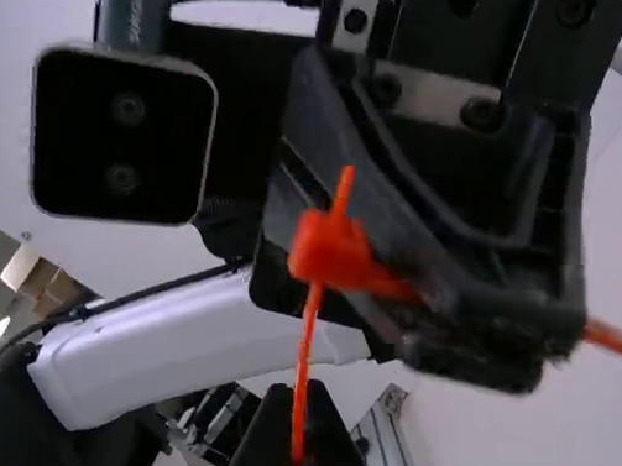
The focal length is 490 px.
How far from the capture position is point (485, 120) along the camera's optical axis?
0.344 feet

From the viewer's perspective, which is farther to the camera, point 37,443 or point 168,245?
point 168,245

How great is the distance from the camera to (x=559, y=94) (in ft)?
0.36

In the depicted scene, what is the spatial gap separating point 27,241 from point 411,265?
88.2 cm

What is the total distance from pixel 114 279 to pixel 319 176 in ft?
2.62

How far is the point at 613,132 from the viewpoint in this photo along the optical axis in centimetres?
77.4

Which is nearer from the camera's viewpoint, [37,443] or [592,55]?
[592,55]

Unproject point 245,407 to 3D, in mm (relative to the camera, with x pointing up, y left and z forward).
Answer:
(-658, 248, 1825)

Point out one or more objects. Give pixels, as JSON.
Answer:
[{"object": "thin strap", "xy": [303, 350]}]

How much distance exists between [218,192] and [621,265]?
60.3 centimetres

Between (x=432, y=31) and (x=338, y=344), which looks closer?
(x=432, y=31)

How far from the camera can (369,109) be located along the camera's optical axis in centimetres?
8.7

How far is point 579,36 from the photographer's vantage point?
105 mm

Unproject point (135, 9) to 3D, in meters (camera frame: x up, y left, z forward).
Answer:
(0.055, 0.043, 0.116)

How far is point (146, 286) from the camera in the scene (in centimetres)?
81.0

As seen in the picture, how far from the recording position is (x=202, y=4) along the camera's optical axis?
724 millimetres

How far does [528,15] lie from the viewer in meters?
0.11

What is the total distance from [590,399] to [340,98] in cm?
55.2
